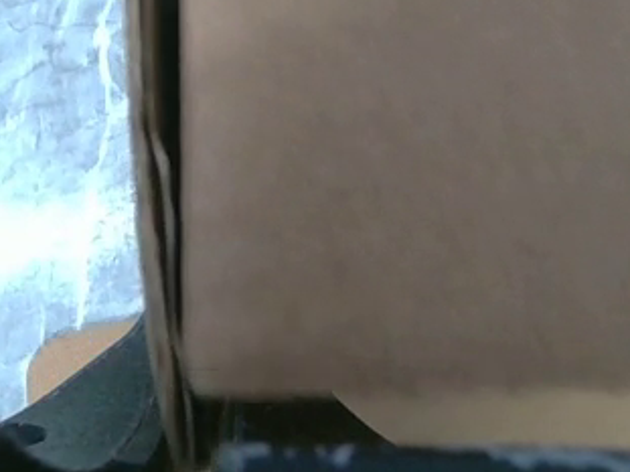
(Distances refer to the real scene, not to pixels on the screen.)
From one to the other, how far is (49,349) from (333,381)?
0.15 meters

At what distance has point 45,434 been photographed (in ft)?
0.24

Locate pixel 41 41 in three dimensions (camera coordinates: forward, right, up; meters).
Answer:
(0.219, -0.078, 0.056)

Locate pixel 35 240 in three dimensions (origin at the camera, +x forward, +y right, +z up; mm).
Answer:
(218, -79, -1)

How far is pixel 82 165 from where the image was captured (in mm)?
220

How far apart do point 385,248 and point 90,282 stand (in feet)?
0.51

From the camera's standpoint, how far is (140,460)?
0.07 m

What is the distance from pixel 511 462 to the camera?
3.5cm

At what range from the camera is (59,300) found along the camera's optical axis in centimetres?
21.9

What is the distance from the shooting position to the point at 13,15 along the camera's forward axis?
8.60 inches

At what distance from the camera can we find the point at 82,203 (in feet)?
0.72

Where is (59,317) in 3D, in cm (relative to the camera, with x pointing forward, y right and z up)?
(21.8, -7.2, -2.3)

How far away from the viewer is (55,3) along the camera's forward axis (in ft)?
0.72

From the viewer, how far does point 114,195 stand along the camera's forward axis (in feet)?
0.72
